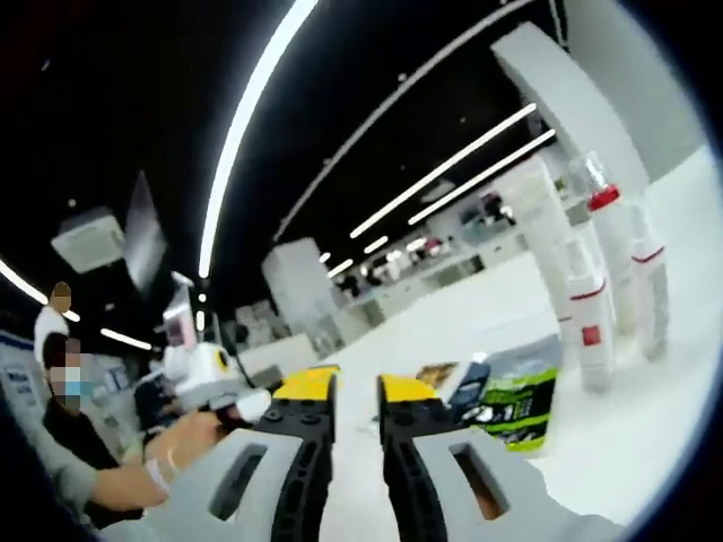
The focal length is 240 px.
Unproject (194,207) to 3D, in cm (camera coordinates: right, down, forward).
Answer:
(-221.8, -86.0, 260.1)

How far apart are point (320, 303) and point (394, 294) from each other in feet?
5.594

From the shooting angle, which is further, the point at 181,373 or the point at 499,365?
the point at 499,365

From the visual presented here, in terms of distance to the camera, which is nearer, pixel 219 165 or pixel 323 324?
pixel 219 165

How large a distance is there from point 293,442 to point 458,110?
3.804 metres

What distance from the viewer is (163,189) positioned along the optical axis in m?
2.010

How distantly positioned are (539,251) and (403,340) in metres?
0.457

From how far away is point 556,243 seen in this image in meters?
0.166

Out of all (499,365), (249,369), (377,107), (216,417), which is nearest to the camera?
(216,417)

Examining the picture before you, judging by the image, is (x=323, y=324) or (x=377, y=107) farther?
(x=323, y=324)

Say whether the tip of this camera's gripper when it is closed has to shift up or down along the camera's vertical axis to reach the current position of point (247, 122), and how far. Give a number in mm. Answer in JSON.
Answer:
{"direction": "up", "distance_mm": 1313}

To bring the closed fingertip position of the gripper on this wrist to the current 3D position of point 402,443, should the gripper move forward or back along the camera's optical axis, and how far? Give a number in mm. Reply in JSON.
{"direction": "back", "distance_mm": 68}

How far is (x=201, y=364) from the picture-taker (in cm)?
19.1

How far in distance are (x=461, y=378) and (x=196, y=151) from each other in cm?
284.2

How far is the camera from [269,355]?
1.939 metres

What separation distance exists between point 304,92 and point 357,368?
2518mm

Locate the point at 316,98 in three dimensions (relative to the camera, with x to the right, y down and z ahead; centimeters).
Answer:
(-44.7, -182.3, 203.1)

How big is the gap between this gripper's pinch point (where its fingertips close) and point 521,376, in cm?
18.1

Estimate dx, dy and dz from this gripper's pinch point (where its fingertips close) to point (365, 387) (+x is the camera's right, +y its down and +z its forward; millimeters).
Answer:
(0, 151, 258)

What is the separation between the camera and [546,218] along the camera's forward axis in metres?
0.169

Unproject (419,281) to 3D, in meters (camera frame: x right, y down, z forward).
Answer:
(0.726, 0.131, 2.812)

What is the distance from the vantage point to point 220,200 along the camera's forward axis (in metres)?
2.402

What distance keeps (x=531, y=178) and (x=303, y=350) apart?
87.51 inches

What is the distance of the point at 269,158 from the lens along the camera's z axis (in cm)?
264.1

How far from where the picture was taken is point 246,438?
0.060m

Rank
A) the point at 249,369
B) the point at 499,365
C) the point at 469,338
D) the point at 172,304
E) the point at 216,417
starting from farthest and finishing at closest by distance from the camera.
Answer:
1. the point at 249,369
2. the point at 172,304
3. the point at 469,338
4. the point at 499,365
5. the point at 216,417

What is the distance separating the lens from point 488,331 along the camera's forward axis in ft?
1.208
